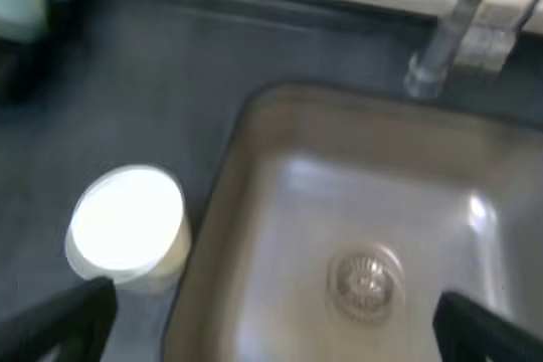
Aligning with the faucet at [470, 43]. Lateral correction? Vertical correction in mm? Roughly is fine.
right 218; up 40
How far must the arm move sideways so the gripper is aligned with the drain at [360, 278] in mm? Roughly is fine.
right 122
Going 180 mm along the direction the fingers point: short of the faucet at [470, 43] still? Yes or no?
Yes
